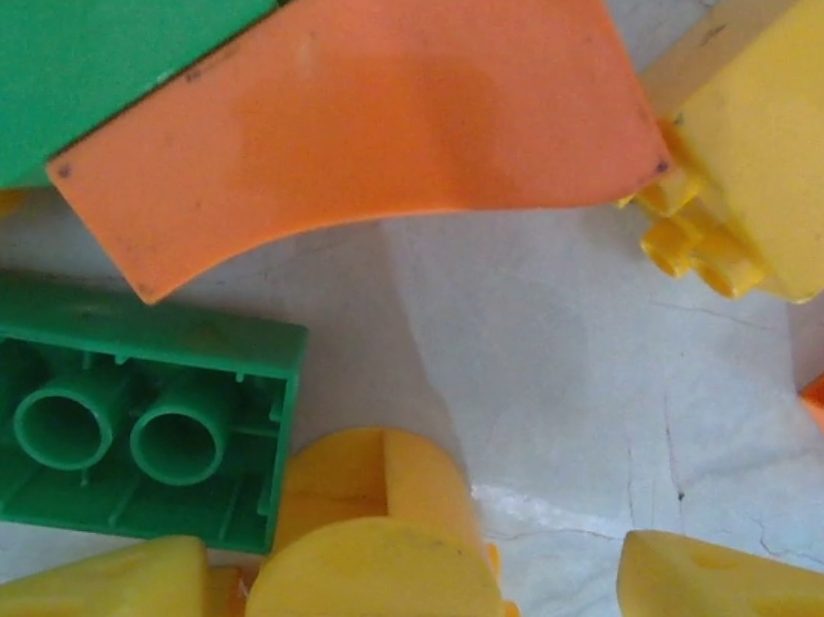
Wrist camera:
Looking down the gripper's axis, the fingertips are behind the green lego seen at (181,441) by 0.8 centimetres.
Laterally, the green lego seen at (181,441) lies away from the gripper tips by 3.5 centimetres left.
In the wrist view, the vertical jog that puts the tool tip in line with the yellow lego seen at (777,98) is 6.7 centimetres up.
To line the gripper up with the green brick seen at (69,45), it should move 3.7 centimetres left and 7.2 centimetres up.
